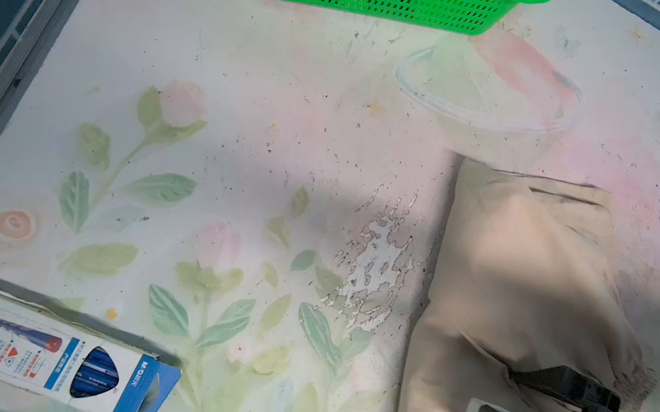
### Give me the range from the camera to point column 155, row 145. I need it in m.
Around 0.332 m

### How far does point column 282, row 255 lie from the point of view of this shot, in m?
Around 0.328 m

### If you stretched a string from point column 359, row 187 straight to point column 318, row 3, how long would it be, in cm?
Around 19.6 cm

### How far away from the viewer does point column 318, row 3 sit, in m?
Around 0.398 m

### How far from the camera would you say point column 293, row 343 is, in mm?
Around 310 mm

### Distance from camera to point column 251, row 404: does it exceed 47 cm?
No

